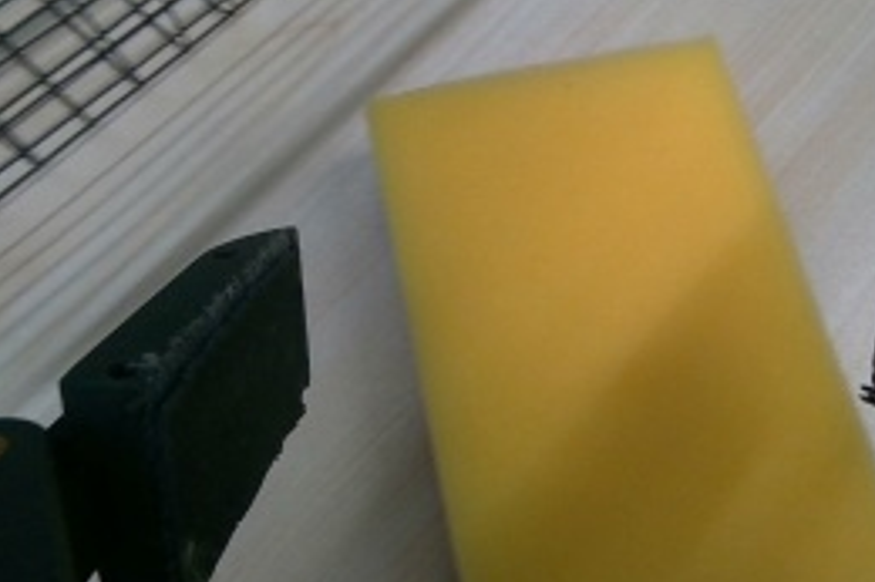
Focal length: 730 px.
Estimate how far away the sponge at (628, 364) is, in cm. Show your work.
Real span ~ 6.9 cm
Edges: (427, 403), (824, 327)
Apparent span = sqrt((824 - 427)**2 + (403 - 327)**2) = 404 px
Depth = focal length * real span / apparent span = 730 * 6.9 / 404 = 12.5 cm
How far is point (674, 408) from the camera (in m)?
0.119
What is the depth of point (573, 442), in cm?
11.7
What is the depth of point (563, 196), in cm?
13.0
